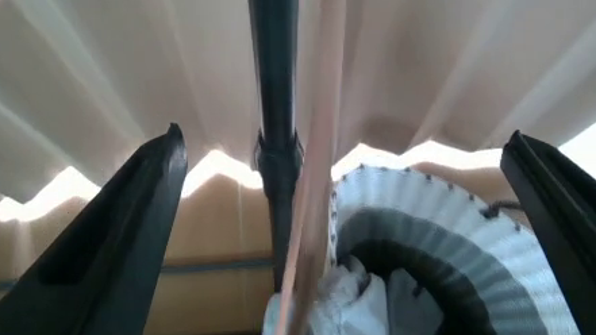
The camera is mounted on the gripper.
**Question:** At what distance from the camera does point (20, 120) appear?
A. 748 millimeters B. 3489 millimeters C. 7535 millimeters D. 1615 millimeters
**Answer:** A. 748 millimeters

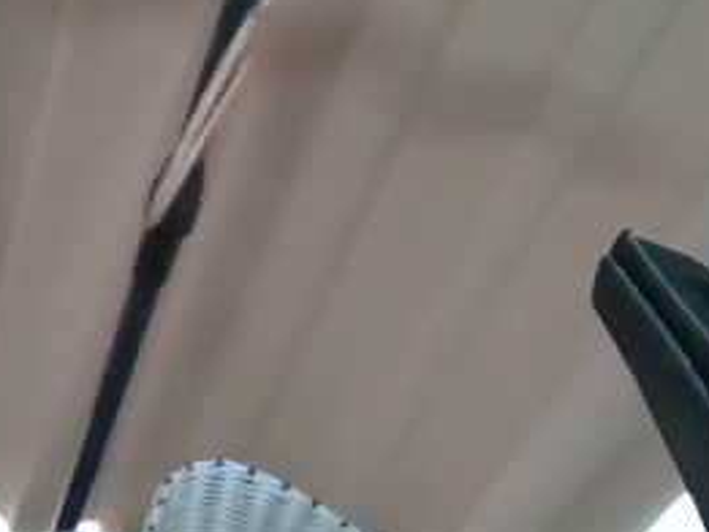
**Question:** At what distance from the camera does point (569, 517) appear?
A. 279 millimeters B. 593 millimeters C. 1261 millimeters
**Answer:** C. 1261 millimeters

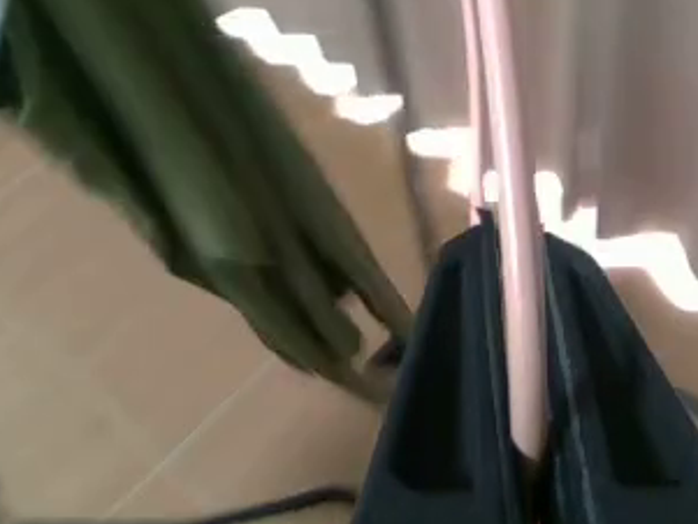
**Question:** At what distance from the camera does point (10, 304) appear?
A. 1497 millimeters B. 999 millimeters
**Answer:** A. 1497 millimeters

